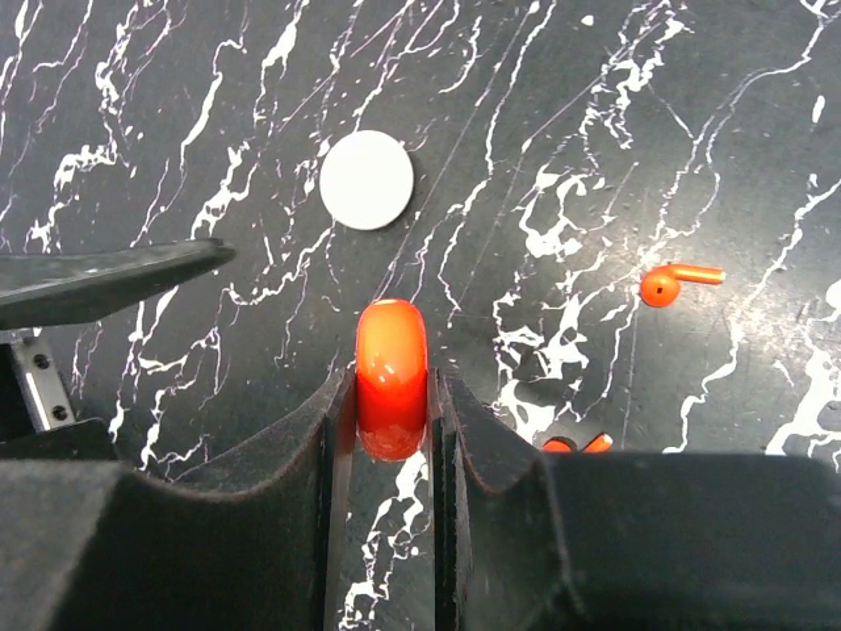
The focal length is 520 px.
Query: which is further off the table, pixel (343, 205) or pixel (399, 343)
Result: pixel (399, 343)
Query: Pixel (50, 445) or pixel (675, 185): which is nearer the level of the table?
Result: pixel (675, 185)
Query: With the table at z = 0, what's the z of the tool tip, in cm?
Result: 11.3
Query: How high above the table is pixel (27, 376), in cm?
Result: 13.1
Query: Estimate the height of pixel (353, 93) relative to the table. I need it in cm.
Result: 0.0
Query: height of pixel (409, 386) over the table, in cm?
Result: 11.9
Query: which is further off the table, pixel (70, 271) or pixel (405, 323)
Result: pixel (70, 271)
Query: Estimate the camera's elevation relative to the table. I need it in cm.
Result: 24.8
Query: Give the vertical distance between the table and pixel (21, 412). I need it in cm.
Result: 13.3
